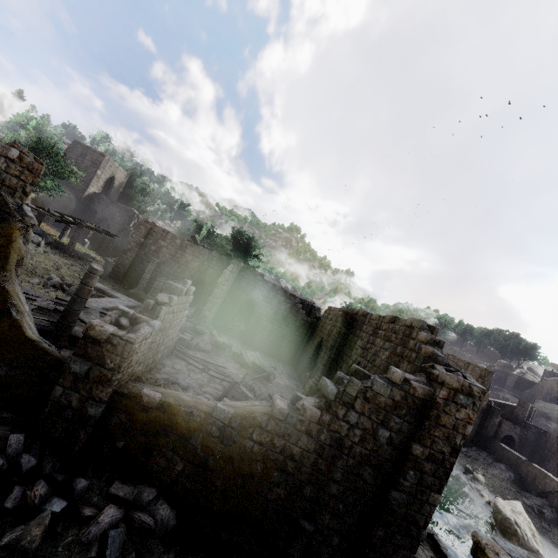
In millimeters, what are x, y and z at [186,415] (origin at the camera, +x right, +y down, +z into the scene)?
(-2662, 3912, 8000)

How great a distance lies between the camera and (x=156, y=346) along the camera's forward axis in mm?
11539

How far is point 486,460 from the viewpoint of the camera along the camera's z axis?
34.3 m

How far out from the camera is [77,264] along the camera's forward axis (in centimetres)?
2339

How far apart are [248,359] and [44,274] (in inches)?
590

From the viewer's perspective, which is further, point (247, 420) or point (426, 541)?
point (426, 541)

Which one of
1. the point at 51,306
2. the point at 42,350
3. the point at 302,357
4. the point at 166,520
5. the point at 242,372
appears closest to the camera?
the point at 166,520

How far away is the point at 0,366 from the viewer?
769 cm

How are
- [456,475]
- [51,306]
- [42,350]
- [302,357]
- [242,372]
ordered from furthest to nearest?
[456,475], [302,357], [242,372], [51,306], [42,350]

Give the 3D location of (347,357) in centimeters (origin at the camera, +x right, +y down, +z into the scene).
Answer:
(398, 454, 1622)

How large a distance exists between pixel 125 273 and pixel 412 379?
26.6 metres

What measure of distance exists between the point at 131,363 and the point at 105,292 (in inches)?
622

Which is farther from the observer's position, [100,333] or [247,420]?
[247,420]

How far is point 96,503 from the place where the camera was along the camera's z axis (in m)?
6.70

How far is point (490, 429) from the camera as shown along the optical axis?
3788 cm

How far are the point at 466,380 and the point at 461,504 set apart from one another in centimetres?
2905

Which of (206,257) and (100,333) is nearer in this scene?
(100,333)

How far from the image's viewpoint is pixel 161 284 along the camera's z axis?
58.2ft

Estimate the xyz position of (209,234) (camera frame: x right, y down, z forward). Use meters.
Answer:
(-10.63, -6.75, 42.78)

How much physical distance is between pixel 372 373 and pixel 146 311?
9.80 m

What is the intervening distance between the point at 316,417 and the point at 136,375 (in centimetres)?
692

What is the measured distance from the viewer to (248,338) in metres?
27.6

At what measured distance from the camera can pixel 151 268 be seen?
24406 mm
